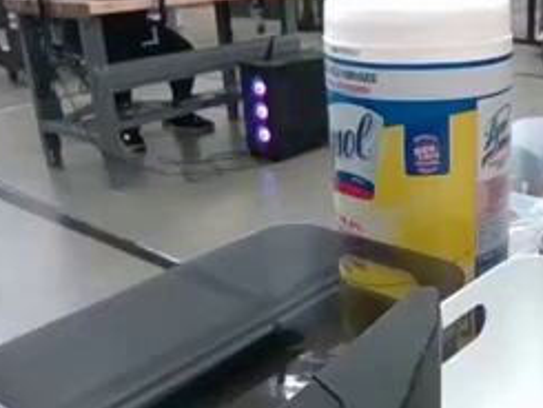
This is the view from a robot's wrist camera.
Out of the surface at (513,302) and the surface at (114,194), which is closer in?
I'd say the surface at (513,302).
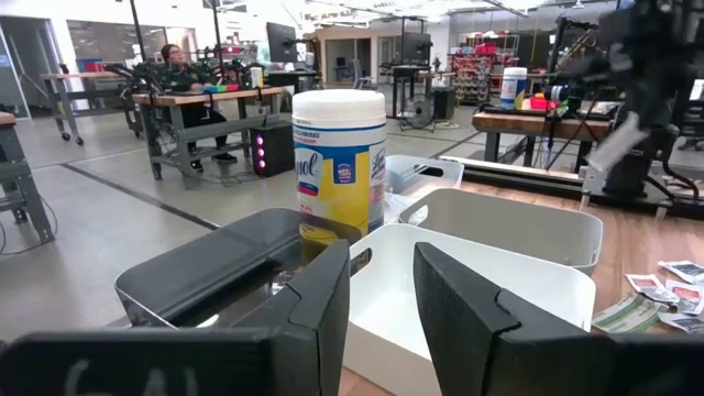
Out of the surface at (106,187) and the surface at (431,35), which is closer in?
I'd say the surface at (106,187).
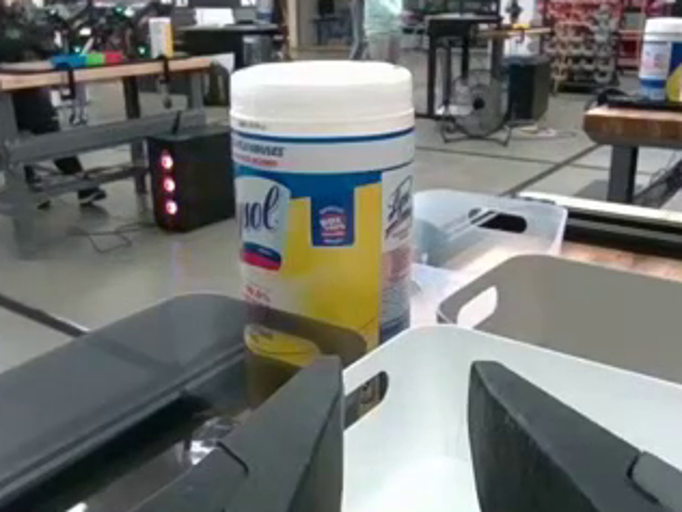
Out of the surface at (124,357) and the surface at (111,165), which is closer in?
I'd say the surface at (124,357).
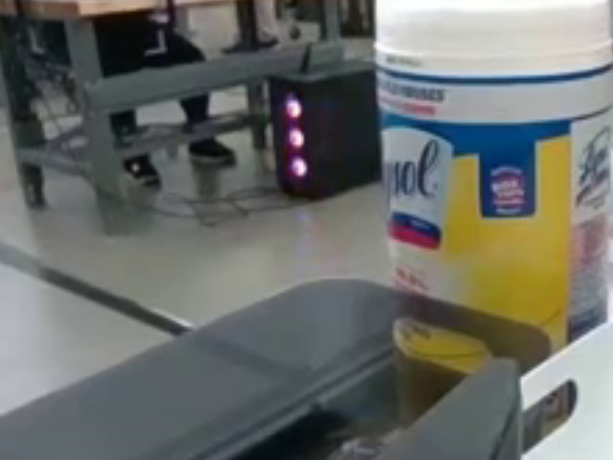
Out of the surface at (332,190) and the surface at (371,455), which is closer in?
I'd say the surface at (371,455).
